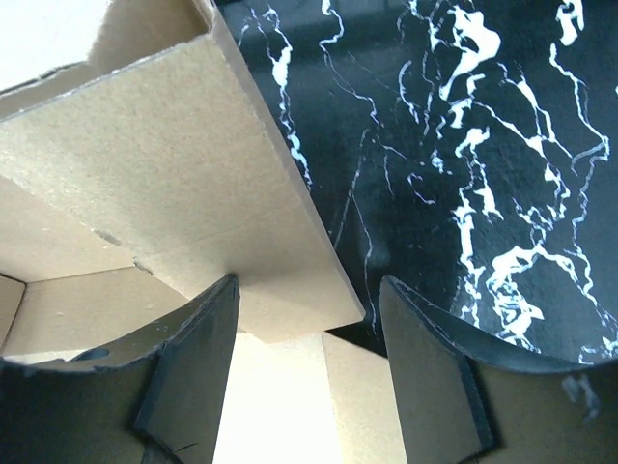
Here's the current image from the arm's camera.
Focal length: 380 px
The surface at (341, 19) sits 25.3 cm from the camera.
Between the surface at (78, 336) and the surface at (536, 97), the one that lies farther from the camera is the surface at (78, 336).
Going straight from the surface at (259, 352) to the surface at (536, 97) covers 24.1 cm.
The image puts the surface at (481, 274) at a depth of 22.7 cm.
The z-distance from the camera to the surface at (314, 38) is 25.7 cm.
